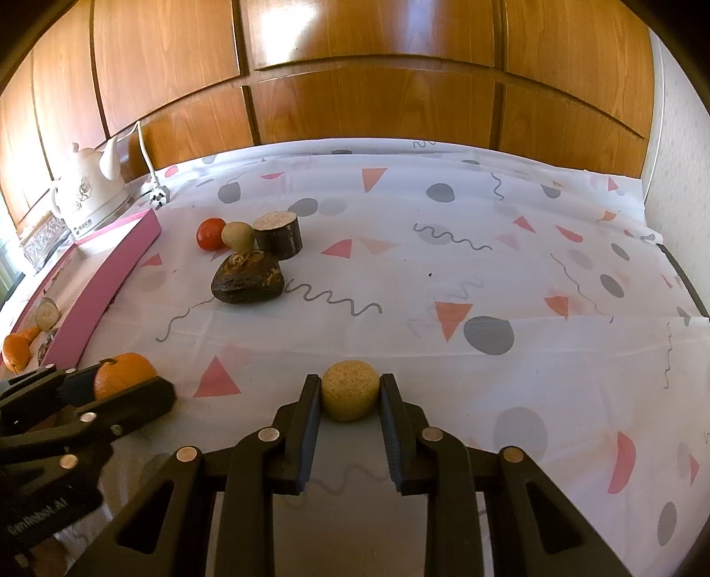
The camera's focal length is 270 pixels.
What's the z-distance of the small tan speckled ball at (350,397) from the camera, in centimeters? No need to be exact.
10 centimeters
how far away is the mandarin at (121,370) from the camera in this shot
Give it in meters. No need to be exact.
0.09 meters
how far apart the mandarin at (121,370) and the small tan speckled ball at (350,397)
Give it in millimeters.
108 millimeters
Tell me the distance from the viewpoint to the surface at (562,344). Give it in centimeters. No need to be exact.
13 centimeters
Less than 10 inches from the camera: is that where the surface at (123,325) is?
yes
